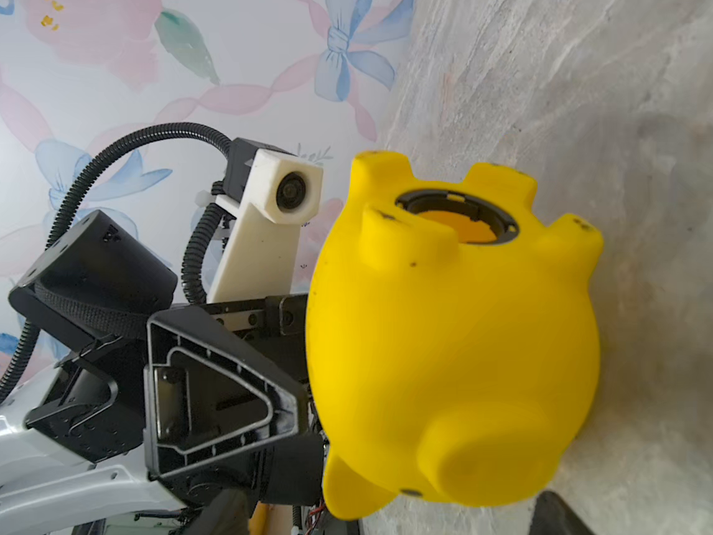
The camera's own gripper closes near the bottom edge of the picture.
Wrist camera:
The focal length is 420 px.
What depth would a depth sensor at the camera report for the piggy bank?
A. 49 millimetres B. 100 millimetres
-> B
Give the two-axis move, ignoring depth, that centers the gripper on the piggy bank.
A. right by 14 millimetres / up by 30 millimetres B. right by 14 millimetres / down by 30 millimetres
-> A
